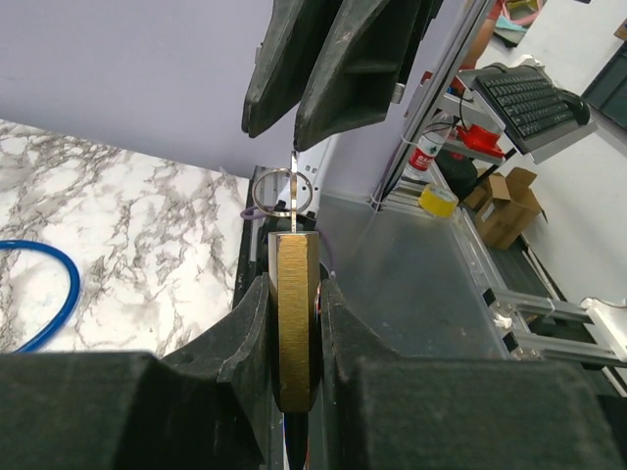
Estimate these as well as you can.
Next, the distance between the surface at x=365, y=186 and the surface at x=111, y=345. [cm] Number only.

64.3

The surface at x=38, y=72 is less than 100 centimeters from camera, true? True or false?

True.

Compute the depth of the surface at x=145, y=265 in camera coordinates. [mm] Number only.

604

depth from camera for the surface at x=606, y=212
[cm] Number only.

219.0

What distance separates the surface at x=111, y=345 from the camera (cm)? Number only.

49.8

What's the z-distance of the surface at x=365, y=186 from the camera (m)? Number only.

0.935

